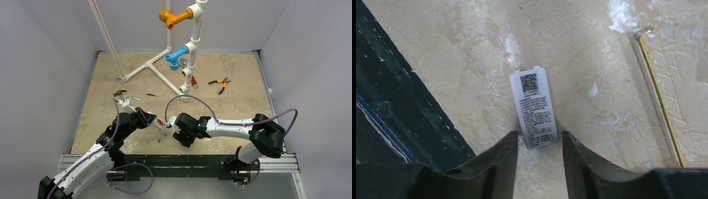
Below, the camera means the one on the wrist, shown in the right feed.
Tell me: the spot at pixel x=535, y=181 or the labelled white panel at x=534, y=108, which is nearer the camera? the labelled white panel at x=534, y=108
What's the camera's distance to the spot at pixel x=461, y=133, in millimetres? Around 167mm.
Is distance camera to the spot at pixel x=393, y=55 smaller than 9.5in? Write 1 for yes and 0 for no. 1
